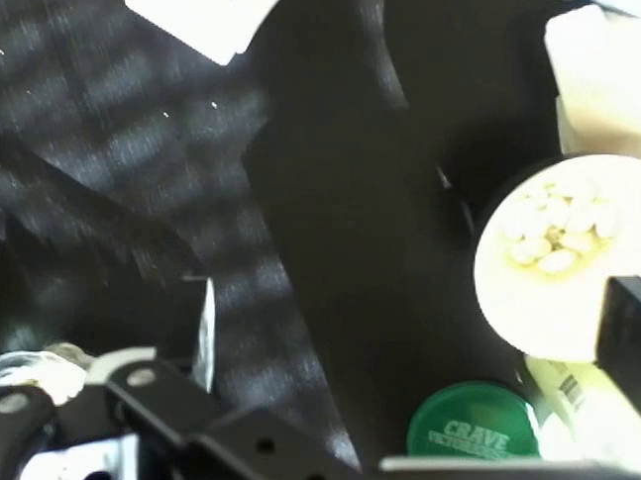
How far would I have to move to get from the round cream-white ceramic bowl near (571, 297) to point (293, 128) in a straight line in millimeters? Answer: 184
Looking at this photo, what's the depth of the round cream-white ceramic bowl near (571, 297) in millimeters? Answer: 423
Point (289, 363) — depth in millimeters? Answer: 472
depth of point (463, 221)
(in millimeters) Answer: 440
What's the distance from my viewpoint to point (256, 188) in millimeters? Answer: 427
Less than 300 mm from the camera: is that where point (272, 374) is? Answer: No
